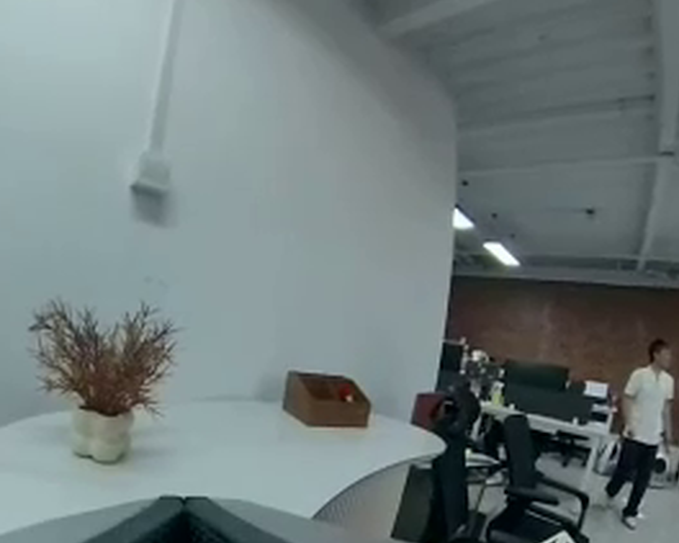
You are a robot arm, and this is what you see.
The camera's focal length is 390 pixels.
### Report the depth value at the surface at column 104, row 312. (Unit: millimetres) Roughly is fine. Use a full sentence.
The surface at column 104, row 312 has a depth from the camera of 804 millimeters.

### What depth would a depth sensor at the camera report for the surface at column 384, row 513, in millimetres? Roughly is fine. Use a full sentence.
The surface at column 384, row 513 has a depth from the camera of 1034 millimeters.

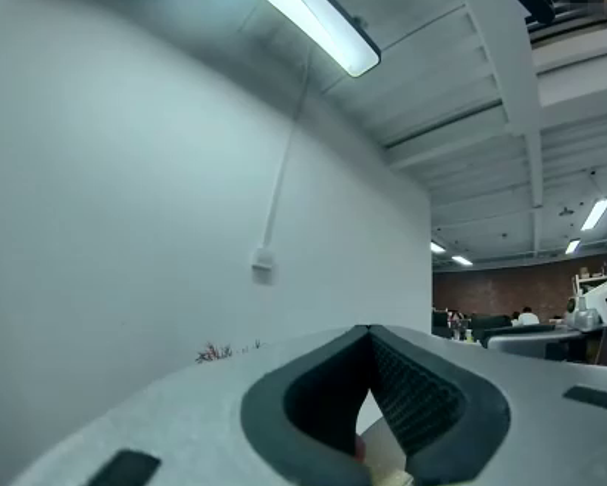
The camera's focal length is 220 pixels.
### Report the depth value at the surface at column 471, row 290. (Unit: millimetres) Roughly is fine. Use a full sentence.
The surface at column 471, row 290 has a depth from the camera of 4551 millimeters.

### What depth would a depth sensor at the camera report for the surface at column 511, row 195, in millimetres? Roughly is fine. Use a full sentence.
The surface at column 511, row 195 has a depth from the camera of 2101 millimeters.

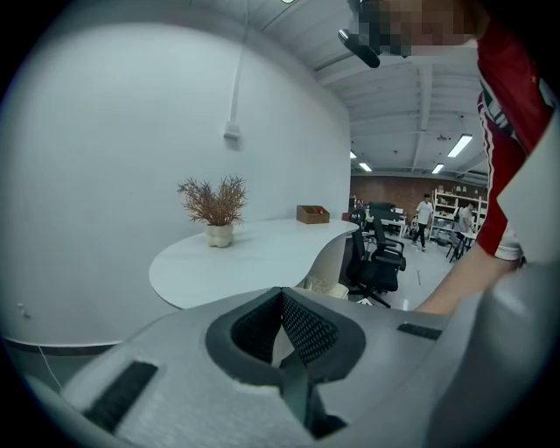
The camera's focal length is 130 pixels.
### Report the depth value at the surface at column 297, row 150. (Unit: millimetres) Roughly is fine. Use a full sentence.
The surface at column 297, row 150 has a depth from the camera of 1116 millimeters.

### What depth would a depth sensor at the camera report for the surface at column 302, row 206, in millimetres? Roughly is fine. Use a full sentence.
The surface at column 302, row 206 has a depth from the camera of 1009 millimeters.

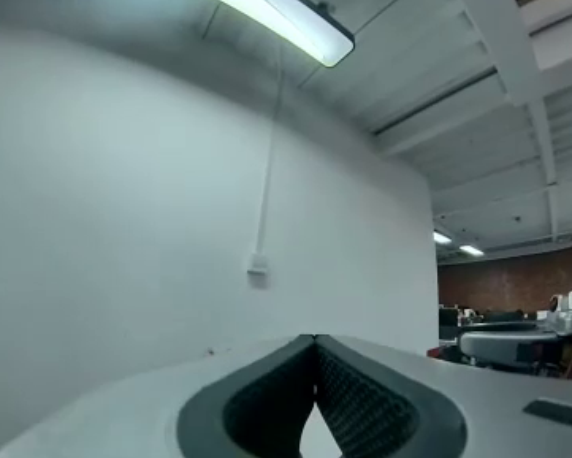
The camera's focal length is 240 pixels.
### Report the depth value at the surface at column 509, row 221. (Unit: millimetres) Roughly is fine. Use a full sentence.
The surface at column 509, row 221 has a depth from the camera of 3402 millimeters.

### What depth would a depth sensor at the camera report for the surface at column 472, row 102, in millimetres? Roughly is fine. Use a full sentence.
The surface at column 472, row 102 has a depth from the camera of 1248 millimeters.

